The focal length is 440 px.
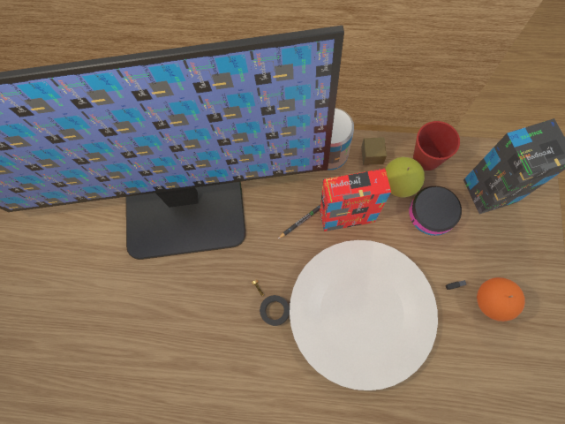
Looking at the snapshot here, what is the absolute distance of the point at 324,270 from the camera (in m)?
0.765

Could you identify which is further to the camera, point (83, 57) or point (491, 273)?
point (83, 57)

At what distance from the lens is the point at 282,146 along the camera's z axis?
23.92 inches

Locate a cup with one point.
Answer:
[435, 144]

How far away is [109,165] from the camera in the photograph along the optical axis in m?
0.600

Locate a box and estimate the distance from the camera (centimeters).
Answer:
(353,199), 64.4 centimeters

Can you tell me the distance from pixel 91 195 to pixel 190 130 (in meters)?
0.257

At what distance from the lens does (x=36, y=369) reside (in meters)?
0.752

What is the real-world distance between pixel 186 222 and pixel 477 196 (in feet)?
1.725

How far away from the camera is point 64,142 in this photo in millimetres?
528

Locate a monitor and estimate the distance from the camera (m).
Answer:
[170, 132], 0.536 m

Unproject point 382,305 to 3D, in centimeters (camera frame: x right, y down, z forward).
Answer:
(17.2, 16.0, 75.0)

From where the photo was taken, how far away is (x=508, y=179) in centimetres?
66.9

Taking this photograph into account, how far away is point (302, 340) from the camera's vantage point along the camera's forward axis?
2.384ft

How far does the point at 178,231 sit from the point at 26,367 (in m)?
0.344

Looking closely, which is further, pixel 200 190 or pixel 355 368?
pixel 200 190

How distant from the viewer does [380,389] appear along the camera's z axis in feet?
2.343

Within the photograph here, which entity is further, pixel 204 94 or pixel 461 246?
pixel 461 246

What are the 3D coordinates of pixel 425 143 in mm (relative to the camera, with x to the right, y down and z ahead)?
(270, -129, 825)

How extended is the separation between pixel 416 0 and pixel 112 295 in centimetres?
88.6
